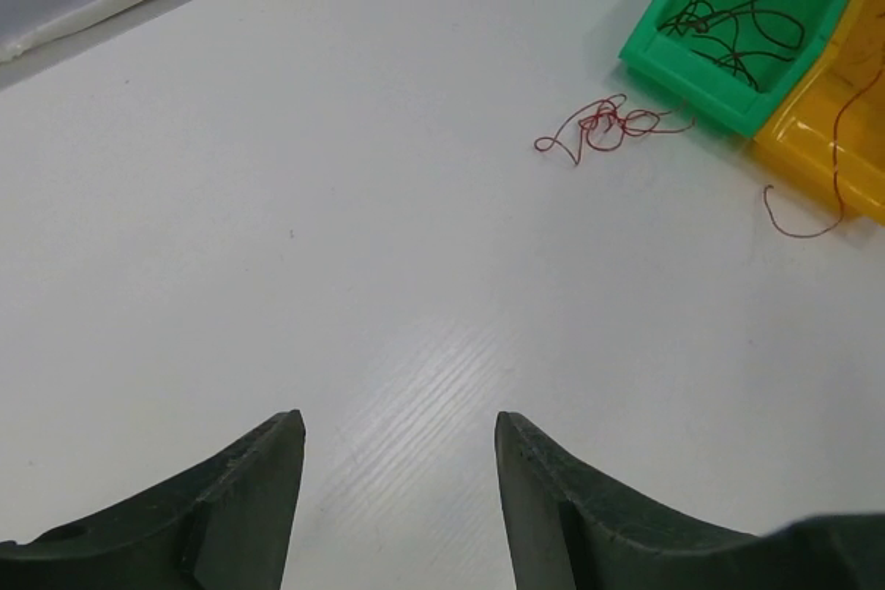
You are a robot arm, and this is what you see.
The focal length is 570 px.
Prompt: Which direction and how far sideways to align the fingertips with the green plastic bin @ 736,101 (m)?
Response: right by 0.243

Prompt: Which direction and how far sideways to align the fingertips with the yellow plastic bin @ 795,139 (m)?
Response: right by 0.285

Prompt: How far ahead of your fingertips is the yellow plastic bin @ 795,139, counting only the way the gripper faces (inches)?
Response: 12.2

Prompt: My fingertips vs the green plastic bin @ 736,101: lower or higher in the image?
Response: lower

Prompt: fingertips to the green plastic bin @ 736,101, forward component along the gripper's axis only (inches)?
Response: 13.1

